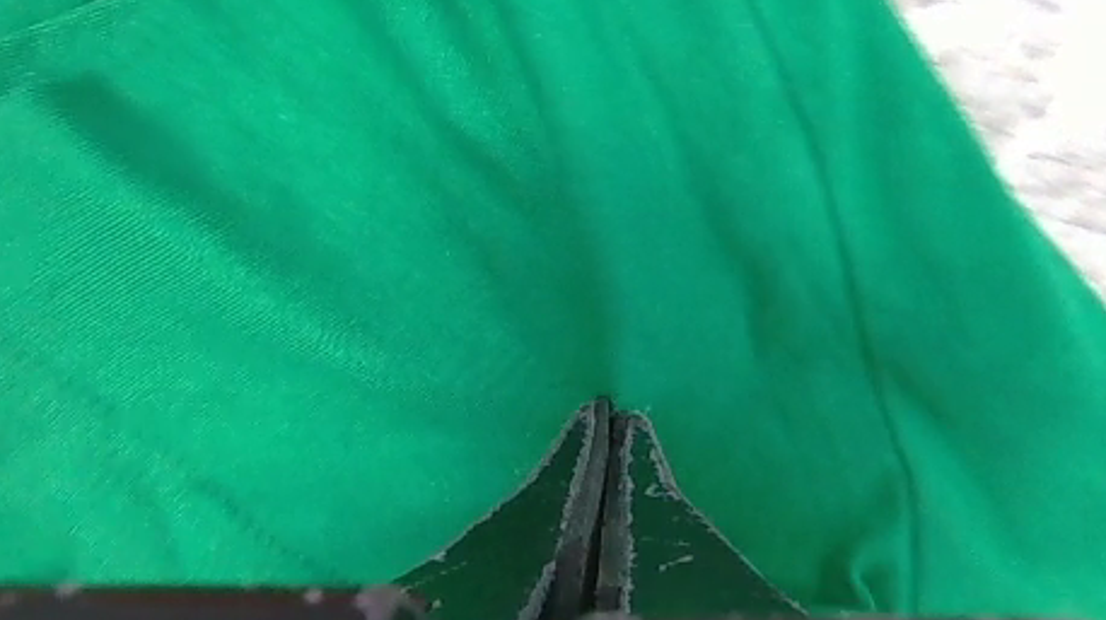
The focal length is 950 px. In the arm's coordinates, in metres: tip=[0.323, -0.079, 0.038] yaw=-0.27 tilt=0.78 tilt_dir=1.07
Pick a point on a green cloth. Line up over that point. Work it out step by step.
Green cloth: at (380, 97)
Going straight down, the gripper lands at: (592, 398)
Offset right in the image ≈ -0.037 m
Offset up in the image ≈ 0.053 m
Image right, in the arm's axes = (cos(yaw), sin(yaw)) = (cos(-0.27), sin(-0.27)) = (0.964, -0.267)
Image up, in the arm's axes = (-sin(yaw), cos(yaw)) = (0.267, 0.964)
Move = offset right × image right + offset up × image up = -0.037 × (0.964, -0.267) + 0.053 × (0.267, 0.964) = (-0.022, 0.061) m
New position = tip + move = (0.323, -0.079) + (-0.022, 0.061) = (0.301, -0.018) m
Length of the move = √((-0.022)² + 0.061²) = 0.065 m
Lined up before the move (within 0.02 m)? 0.065 ≥ 0.02, so no
